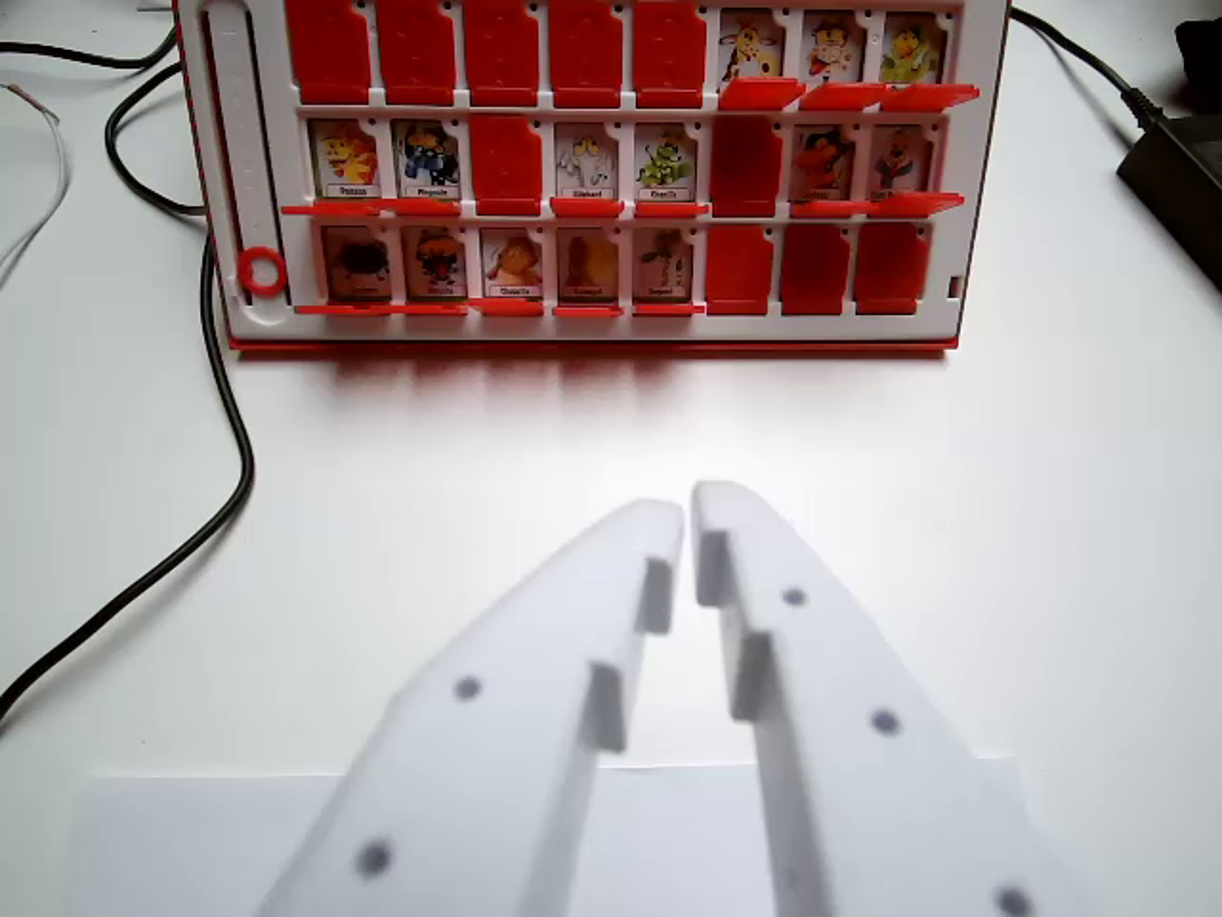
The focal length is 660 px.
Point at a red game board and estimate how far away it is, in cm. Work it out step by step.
Location: (592, 172)
Opposite edges: (203, 176), (982, 176)
Size in pixels = 982 - 203 = 779 px
Actual size ~ 30.3 cm
Distance from the camera = focal length * actual size / size in pixels = 660 * 30.3 / 779 = 25.7 cm
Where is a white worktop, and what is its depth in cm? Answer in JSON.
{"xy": [993, 440], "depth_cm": 27.3}
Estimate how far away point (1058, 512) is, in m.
0.26
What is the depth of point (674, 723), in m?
0.22
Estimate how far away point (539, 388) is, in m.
0.28
